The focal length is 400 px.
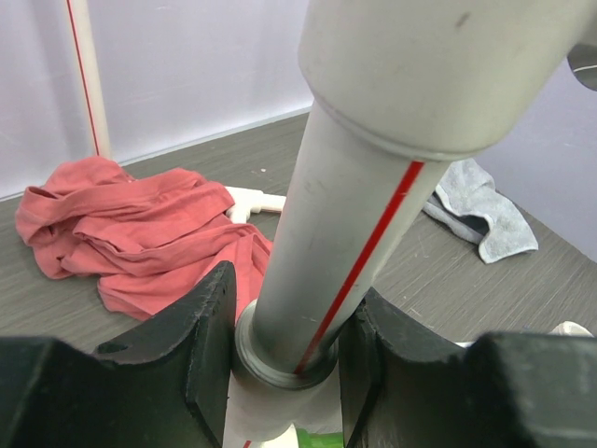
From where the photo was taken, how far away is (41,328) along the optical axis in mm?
417

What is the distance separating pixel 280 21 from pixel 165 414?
700mm

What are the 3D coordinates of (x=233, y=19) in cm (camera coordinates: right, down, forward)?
(-9.7, -30.5, 59.7)

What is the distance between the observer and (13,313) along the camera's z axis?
0.420 m

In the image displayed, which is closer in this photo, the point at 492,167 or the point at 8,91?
the point at 8,91

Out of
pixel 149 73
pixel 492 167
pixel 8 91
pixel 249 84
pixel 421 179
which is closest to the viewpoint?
pixel 421 179

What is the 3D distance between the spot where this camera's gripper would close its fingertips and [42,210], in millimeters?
363

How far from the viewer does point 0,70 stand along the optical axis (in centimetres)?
44.1

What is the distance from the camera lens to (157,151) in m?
0.650

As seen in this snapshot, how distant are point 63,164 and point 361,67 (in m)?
0.509

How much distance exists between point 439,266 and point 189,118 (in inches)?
18.26

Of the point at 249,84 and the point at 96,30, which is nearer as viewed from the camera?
the point at 96,30

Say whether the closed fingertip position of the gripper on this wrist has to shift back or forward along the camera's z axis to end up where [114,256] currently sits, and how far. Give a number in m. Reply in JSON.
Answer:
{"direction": "forward", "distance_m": 0.282}

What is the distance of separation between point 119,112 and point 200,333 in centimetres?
57.1

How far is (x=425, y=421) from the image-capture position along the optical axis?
0.177 ft

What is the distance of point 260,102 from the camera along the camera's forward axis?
2.460 ft

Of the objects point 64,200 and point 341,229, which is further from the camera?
point 64,200

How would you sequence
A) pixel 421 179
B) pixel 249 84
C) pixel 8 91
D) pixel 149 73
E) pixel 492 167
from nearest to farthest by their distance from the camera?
pixel 421 179
pixel 8 91
pixel 149 73
pixel 249 84
pixel 492 167

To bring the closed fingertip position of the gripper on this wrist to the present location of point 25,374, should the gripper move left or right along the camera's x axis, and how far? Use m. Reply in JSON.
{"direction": "left", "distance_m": 0.017}

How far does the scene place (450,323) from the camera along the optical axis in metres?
0.547

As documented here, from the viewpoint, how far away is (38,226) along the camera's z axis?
0.405 meters

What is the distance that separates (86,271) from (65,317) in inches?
2.14

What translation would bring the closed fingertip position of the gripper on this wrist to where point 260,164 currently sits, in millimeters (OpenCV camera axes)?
(-58, -119, 534)

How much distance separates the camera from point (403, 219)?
7.2 cm

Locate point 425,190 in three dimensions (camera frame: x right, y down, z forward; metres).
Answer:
(0.021, -0.005, 0.066)

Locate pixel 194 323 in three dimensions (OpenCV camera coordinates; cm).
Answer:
(-2.3, 2.2, 8.9)

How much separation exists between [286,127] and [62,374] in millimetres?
764
